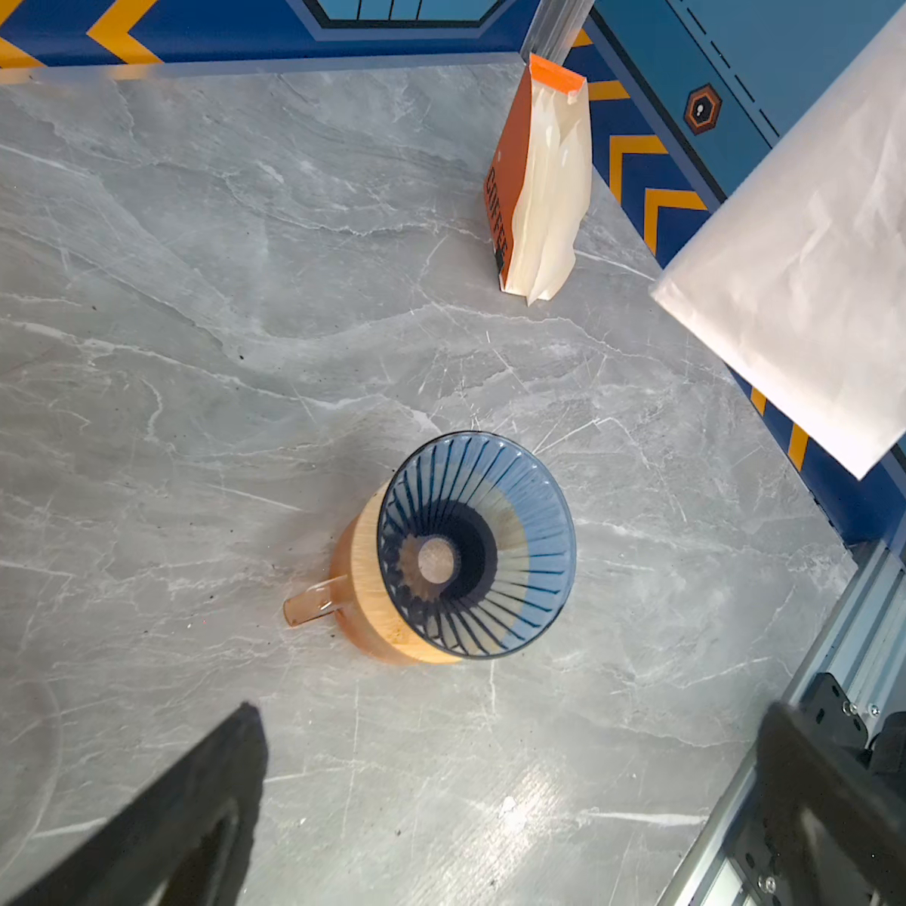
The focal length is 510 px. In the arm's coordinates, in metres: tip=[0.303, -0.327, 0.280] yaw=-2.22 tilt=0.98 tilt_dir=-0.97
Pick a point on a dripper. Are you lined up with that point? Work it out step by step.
Dripper: at (476, 546)
Where the gripper would land if it went straight down: (322, 715)
Error right in the image ≈ 0.059 m
Error up in the image ≈ 0.081 m
Image right, in the arm's axes = (cos(yaw), sin(yaw)) = (cos(-2.22), sin(-2.22)) = (-0.605, -0.797)
Image up, in the arm's axes = (-sin(yaw), cos(yaw)) = (0.797, -0.605)
Move = error right × image right + error up × image up = 0.059 × (-0.605, -0.797) + 0.081 × (0.797, -0.605) = (0.029, -0.096) m
Target = tip + move = (0.303, -0.327) + (0.029, -0.096) = (0.332, -0.423) m
Length of the move = √(0.029² + (-0.096)²) = 0.100 m
Lined up (within 0.02 m)? 0.100 ≥ 0.02, so no
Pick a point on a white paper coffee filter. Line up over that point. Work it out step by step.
White paper coffee filter: at (844, 259)
Where the gripper would land if it went straight down: (322, 715)
Error right in the image ≈ 0.111 m
Error up in the image ≈ 0.130 m
Image right, in the arm's axes = (cos(yaw), sin(yaw)) = (cos(-2.22), sin(-2.22)) = (-0.605, -0.797)
Image up, in the arm's axes = (-sin(yaw), cos(yaw)) = (0.797, -0.605)
Move = error right × image right + error up × image up = 0.111 × (-0.605, -0.797) + 0.130 × (0.797, -0.605) = (0.036, -0.167) m
Target = tip + move = (0.303, -0.327) + (0.036, -0.167) = (0.339, -0.494) m
Length of the move = √(0.036² + (-0.167)²) = 0.171 m
Lined up to begin with (within 0.02 m)? 0.171 ≥ 0.02, so no
